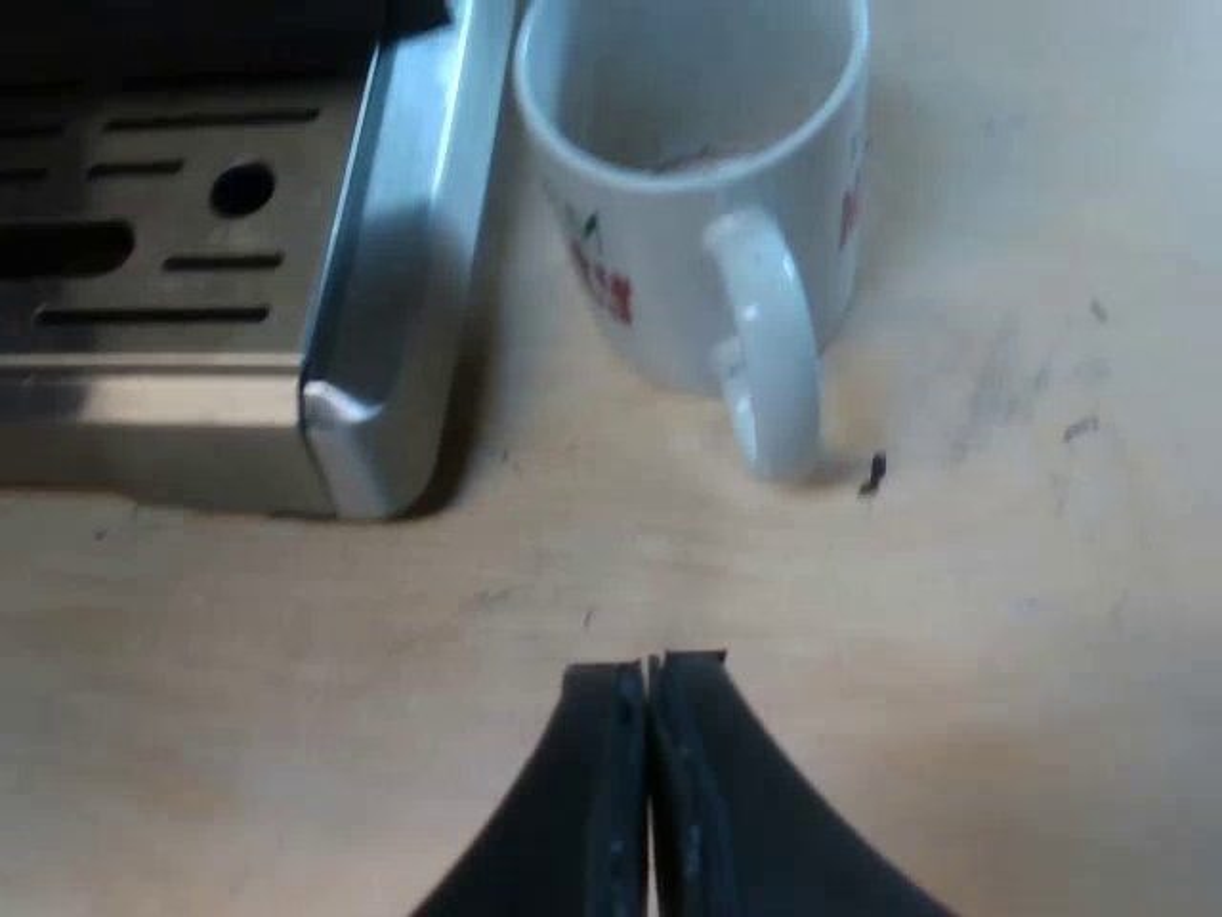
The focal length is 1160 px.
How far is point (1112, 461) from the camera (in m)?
0.31
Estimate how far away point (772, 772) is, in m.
0.09
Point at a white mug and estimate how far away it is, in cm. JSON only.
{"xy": [697, 125], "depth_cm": 34.0}
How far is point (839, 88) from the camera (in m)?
0.26
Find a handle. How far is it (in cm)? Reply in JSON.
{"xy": [766, 363], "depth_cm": 25.4}
